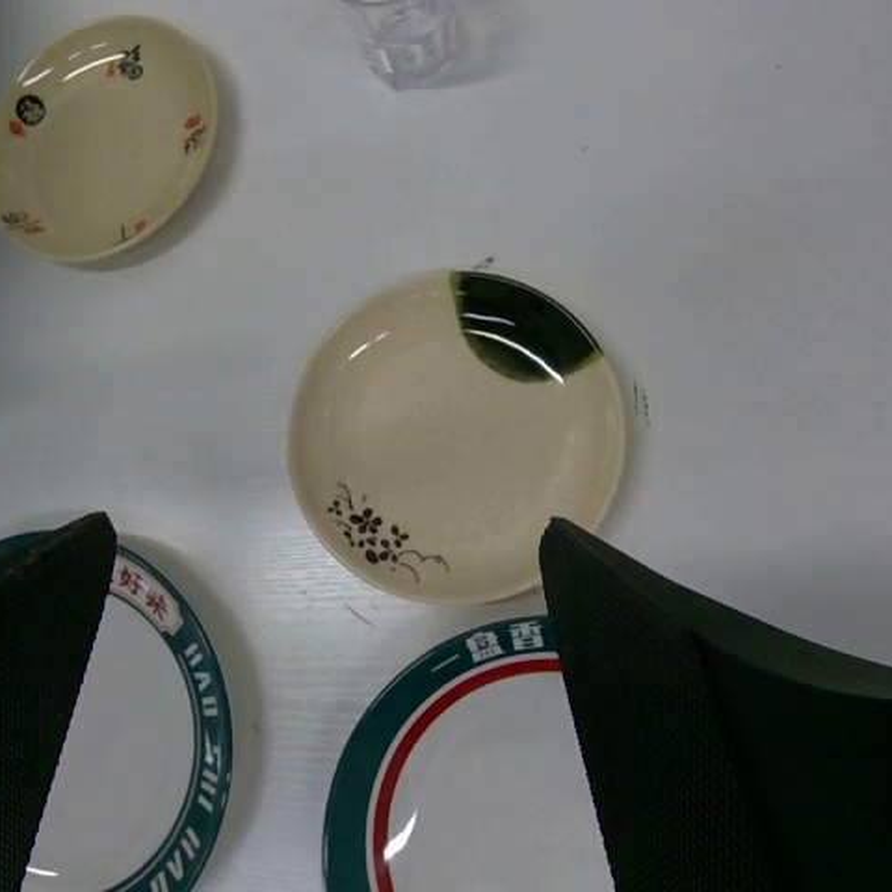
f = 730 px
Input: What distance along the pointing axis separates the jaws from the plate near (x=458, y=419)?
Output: 14.5 cm from the fingertips.
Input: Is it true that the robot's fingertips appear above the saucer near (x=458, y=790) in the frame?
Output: Yes.
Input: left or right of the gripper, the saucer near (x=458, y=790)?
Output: Right, I think.
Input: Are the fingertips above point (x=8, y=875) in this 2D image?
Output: Yes.
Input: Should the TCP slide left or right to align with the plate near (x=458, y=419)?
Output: It's right for the plate near (x=458, y=419).
